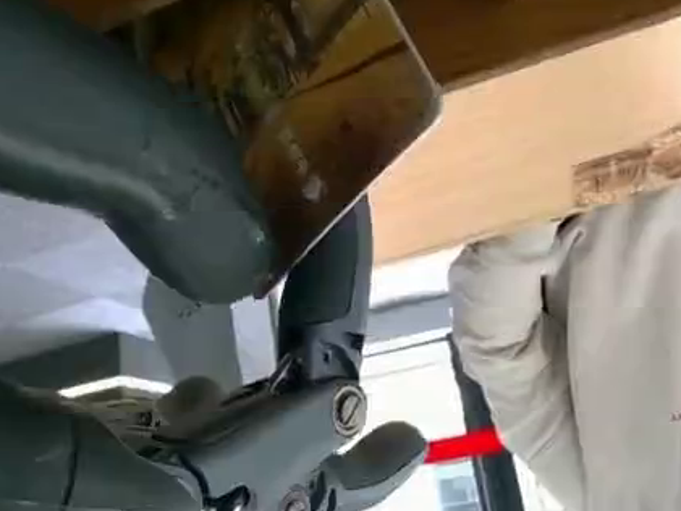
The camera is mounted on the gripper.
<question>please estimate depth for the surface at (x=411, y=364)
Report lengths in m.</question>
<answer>About 3.988m from the camera.</answer>
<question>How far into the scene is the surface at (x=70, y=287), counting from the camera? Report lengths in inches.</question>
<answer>Its depth is about 104.5in.</answer>
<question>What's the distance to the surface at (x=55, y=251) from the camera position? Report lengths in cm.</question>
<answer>About 230.6cm from the camera.</answer>
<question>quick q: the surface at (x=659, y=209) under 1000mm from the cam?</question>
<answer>Yes.</answer>
